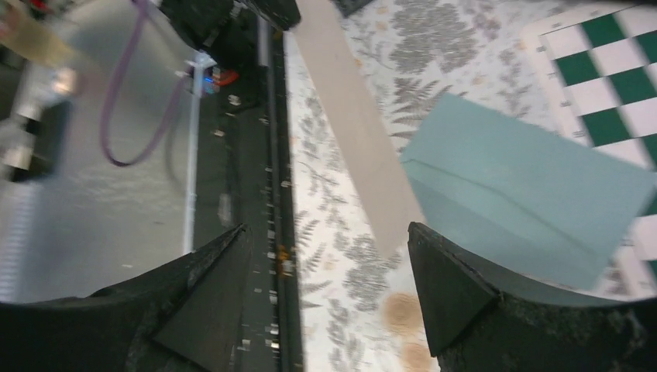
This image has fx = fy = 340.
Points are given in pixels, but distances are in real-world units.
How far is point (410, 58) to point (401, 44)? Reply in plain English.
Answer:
I'd say 0.027 m.
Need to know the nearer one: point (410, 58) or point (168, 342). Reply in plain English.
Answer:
point (168, 342)
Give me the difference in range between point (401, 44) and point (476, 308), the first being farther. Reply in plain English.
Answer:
0.362 m, approximately.
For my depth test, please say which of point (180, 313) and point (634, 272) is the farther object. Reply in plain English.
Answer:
Point (634, 272), I'd say.
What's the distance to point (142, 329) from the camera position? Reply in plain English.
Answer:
Approximately 0.064 m.
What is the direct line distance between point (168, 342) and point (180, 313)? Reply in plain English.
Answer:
About 0.007 m, straight-line.
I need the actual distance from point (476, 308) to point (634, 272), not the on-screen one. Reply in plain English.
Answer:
Just about 0.310 m.
